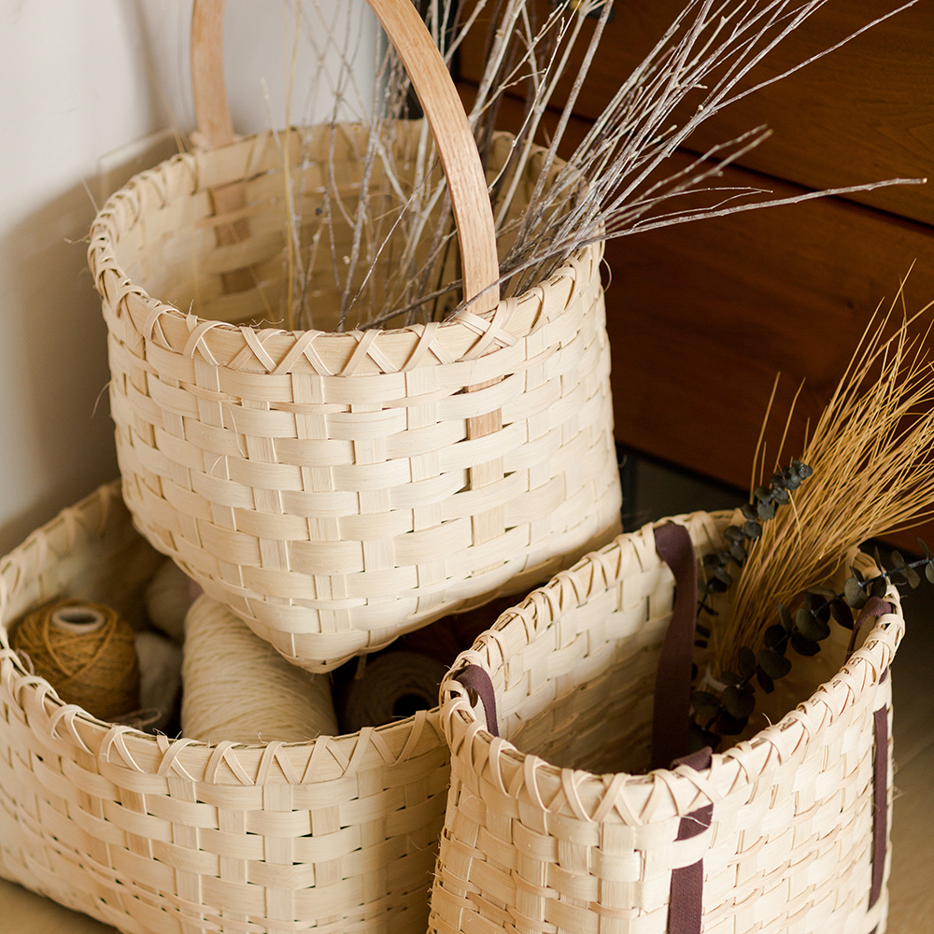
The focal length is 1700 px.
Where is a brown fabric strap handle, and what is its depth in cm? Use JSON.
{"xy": [675, 649], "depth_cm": 110.4}
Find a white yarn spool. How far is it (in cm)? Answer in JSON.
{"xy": [247, 685], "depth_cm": 114.3}
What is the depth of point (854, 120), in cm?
111.7
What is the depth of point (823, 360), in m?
1.19
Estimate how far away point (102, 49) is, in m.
1.21
